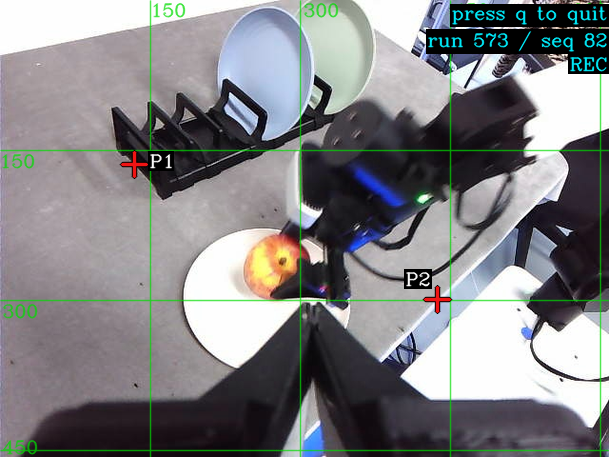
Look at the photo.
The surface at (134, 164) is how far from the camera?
About 63.2 cm.
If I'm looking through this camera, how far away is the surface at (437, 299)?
About 60.1 cm.
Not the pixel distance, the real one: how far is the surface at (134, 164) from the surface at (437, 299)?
About 47.4 cm.
